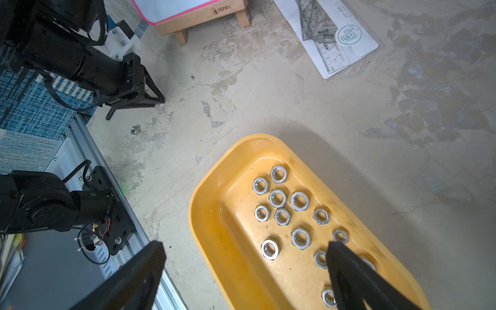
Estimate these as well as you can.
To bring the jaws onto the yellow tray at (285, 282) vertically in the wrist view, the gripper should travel 0.165 m down.
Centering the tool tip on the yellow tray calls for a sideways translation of 0.054 m to the right.
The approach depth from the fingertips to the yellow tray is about 0.077 m.
